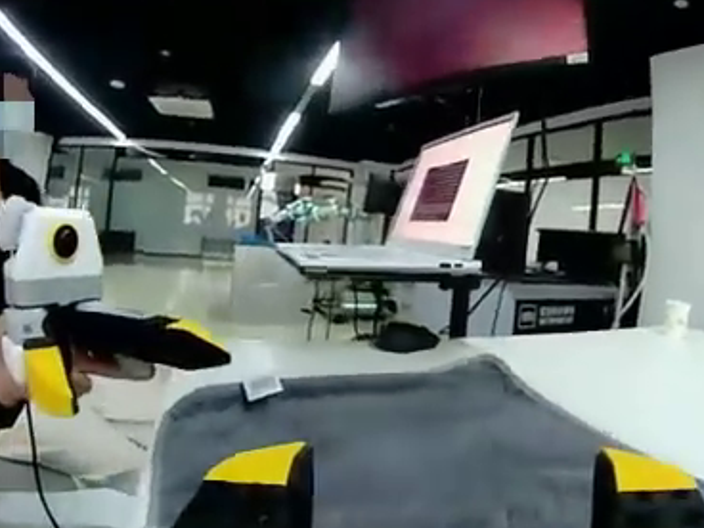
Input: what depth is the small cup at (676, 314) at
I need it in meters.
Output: ~0.685 meters
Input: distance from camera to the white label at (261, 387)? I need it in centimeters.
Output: ~31.7 centimeters
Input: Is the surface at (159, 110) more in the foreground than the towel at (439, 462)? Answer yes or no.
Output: no
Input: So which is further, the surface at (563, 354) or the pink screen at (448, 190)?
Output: the pink screen at (448, 190)
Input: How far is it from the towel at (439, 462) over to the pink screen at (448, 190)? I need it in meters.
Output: ~0.509 meters
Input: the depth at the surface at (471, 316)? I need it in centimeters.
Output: ~236.2 centimeters
